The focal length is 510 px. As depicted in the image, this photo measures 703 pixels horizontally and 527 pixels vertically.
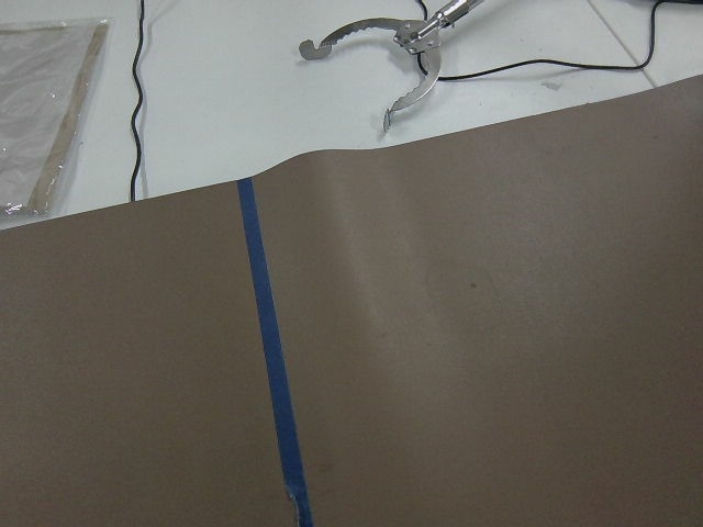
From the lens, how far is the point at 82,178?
1.612 feet

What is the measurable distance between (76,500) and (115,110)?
41.3 cm

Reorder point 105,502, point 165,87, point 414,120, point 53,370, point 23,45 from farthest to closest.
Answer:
point 23,45
point 165,87
point 414,120
point 53,370
point 105,502

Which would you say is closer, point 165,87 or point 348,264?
point 348,264

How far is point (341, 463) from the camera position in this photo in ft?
0.835

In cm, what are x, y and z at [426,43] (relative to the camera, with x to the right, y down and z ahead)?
(8.2, -24.6, 56.2)

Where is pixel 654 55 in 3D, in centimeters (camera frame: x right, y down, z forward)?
(31.9, -22.3, 53.7)

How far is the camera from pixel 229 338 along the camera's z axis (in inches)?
11.43

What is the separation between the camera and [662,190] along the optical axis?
32.5 cm

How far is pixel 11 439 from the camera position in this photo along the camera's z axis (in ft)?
0.881

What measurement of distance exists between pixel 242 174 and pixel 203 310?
0.218 m

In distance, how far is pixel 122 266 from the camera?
0.318 metres

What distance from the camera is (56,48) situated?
578mm

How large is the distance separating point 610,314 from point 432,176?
0.449 feet

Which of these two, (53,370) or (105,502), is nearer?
(105,502)

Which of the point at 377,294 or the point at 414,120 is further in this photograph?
the point at 414,120

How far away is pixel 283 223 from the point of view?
0.326 meters

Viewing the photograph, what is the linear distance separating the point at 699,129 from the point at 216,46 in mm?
478

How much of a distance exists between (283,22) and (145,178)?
0.255 metres

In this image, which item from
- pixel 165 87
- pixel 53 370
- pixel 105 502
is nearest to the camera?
pixel 105 502

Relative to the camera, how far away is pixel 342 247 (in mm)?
315

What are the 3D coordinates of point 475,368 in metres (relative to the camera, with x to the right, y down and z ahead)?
(0.066, 0.055, 0.275)

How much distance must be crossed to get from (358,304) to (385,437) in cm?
7.5
